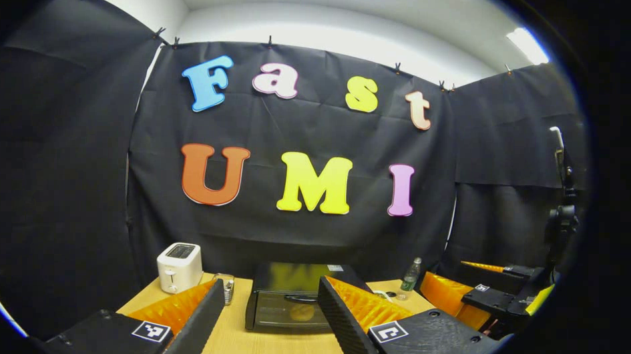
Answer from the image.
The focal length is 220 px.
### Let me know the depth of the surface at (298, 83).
1.018 meters.

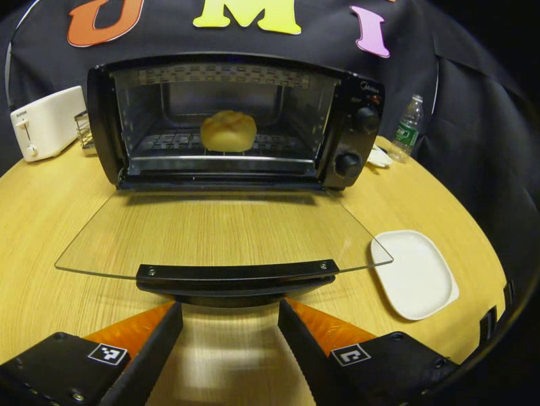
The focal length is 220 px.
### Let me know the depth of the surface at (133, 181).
0.229 meters.

